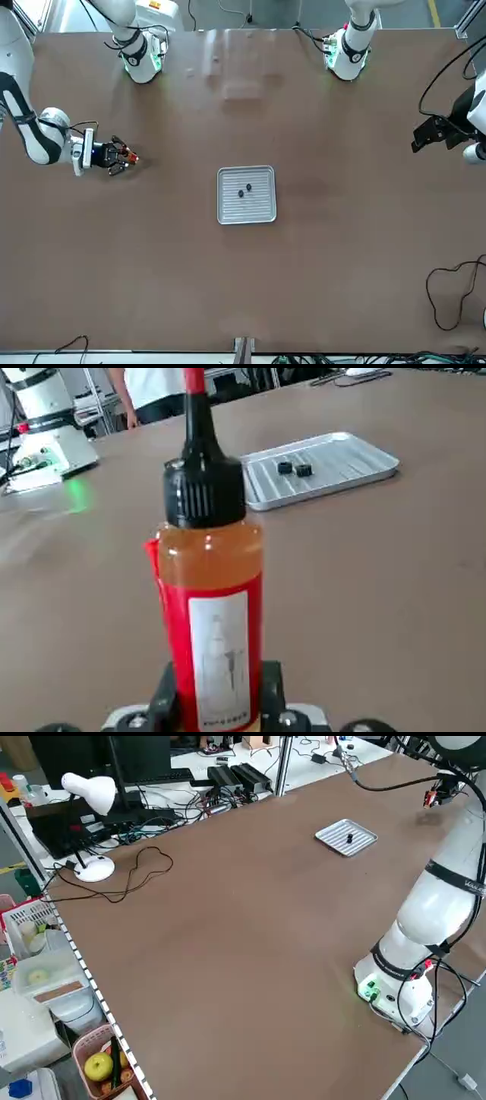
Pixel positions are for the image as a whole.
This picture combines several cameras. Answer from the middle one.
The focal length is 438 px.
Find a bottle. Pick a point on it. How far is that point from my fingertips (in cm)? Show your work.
Where the fingertips would meet: pixel (226, 679), depth ≈ 15.6 cm
Bottle: pixel (210, 592), depth ≈ 11.4 cm
Forward = object depth - fingertip depth = 11.4 - 15.6 = -4.2 cm
Right of the fingertips ≈ -0.2 cm
Down from the fingertips ≈ -3.7 cm
Total distance = √(forward² + right² + down²) = √((-4.2)² + (-0.2)² + (-3.7)²) = 5.6 cm
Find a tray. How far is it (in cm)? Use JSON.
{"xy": [362, 457], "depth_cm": 61.5}
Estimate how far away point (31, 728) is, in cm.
27.6
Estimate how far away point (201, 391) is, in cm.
11.0
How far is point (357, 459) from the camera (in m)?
0.610
